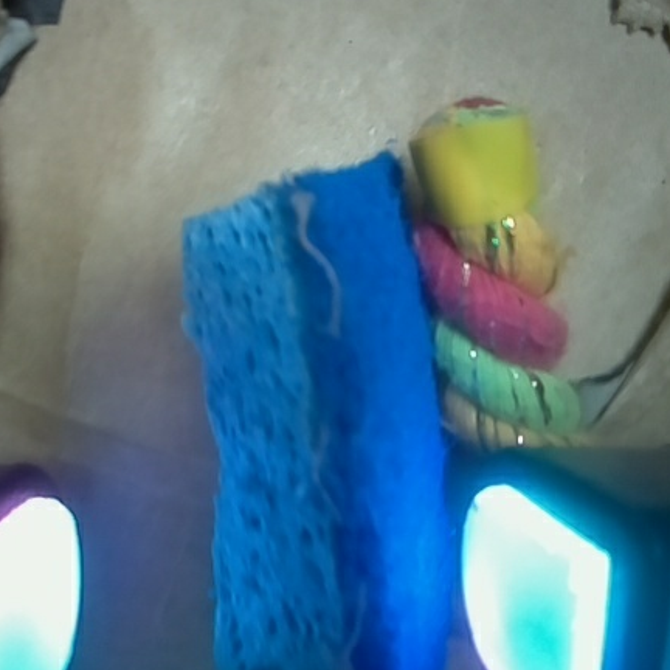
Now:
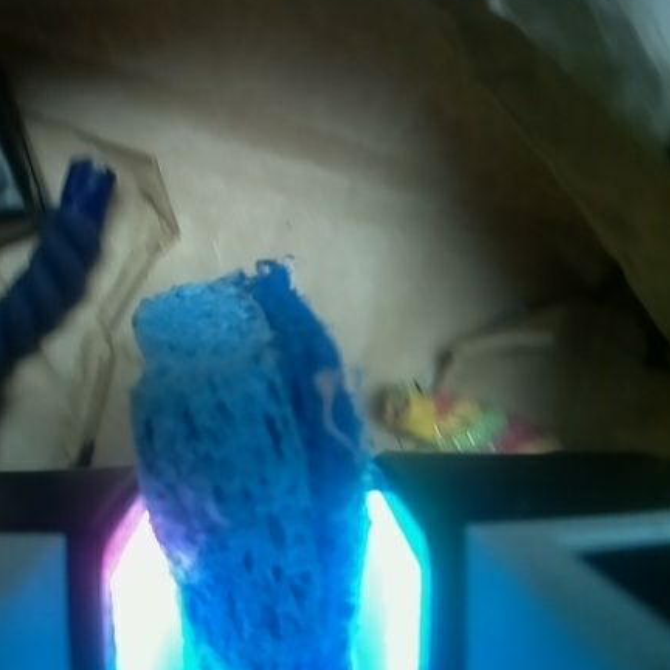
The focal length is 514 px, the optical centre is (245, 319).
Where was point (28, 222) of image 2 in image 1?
out of view
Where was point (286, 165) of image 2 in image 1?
out of view
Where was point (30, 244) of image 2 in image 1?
out of view
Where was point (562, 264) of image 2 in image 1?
out of view
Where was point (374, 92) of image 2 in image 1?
out of view
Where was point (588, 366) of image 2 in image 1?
out of view
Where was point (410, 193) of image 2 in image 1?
out of view
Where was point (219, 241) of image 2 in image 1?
out of view
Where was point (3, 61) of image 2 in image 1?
out of view
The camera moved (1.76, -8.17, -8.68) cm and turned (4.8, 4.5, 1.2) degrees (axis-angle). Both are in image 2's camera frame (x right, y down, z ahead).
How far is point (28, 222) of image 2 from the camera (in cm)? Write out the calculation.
In image 1: out of view, so can't triangulate
Estimated depth ≈ 13.3 cm
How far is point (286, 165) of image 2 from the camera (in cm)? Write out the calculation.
In image 1: out of view, so can't triangulate
Estimated depth ≈ 15.9 cm
